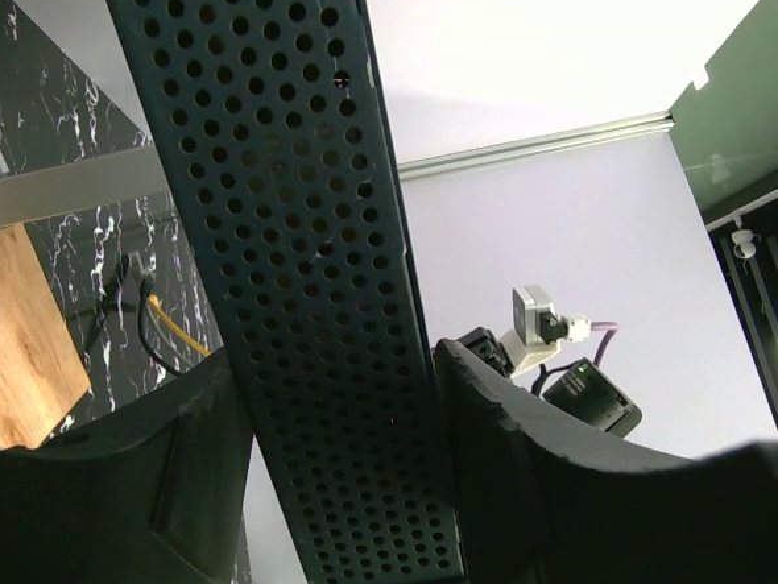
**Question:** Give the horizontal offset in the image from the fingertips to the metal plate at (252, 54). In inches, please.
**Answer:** Left: 0.7 in.

